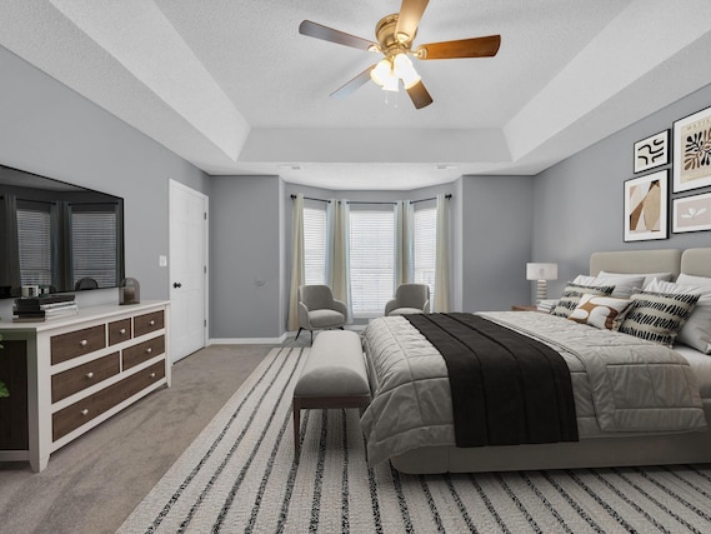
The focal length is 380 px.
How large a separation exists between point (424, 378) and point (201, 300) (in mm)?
4148

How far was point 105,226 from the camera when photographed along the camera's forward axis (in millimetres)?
3168

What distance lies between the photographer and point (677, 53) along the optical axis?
7.82 ft

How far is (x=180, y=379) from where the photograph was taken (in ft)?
12.7

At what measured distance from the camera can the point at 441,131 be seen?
186 inches

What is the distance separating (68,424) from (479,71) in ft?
13.4

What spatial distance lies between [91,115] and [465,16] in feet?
9.86

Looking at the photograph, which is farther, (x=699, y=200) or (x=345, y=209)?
(x=345, y=209)

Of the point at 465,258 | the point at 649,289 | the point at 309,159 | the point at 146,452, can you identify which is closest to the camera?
the point at 146,452

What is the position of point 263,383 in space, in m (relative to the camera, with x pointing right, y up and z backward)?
(-0.91, -1.15, -3.71)

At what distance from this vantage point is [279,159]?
476 centimetres

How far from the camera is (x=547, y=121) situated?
3.86m

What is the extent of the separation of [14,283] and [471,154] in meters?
4.60

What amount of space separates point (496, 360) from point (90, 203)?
3190mm

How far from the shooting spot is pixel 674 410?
6.51ft

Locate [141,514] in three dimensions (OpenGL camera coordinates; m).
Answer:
(-0.99, -1.15, -1.76)

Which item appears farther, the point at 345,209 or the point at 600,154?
the point at 345,209

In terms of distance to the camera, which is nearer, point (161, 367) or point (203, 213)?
point (161, 367)

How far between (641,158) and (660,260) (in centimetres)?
101

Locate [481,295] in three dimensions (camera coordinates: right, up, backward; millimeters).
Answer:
(1908, -433, -5641)

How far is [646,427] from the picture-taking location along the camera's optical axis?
197 cm

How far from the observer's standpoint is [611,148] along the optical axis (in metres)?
3.88

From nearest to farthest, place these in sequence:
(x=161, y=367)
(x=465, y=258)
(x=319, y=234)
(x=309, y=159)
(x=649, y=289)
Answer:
(x=649, y=289)
(x=161, y=367)
(x=309, y=159)
(x=465, y=258)
(x=319, y=234)
